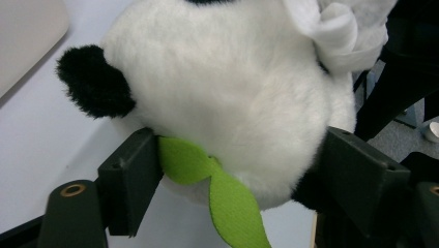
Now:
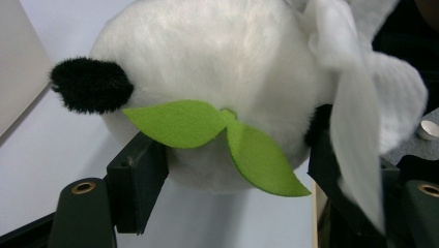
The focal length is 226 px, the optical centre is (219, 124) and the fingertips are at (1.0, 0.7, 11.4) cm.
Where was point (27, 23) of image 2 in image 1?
out of view
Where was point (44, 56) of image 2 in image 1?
[63, 12]
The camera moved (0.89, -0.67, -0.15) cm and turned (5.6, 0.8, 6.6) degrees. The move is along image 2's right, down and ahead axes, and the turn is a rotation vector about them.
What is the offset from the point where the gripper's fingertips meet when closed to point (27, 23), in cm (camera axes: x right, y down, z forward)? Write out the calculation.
Match in image 1: out of view, so can't triangulate
Estimated depth ≈ 20.7 cm
Right of the camera ≈ -17.8 cm
Down from the camera ≈ -9.4 cm
Offset = (right, down, depth) - fingertips = (-17.8, -9.4, 20.7) - (1.0, 0.7, 11.4) = (-18.8, -10.1, 9.3) cm
Between the fingers? no
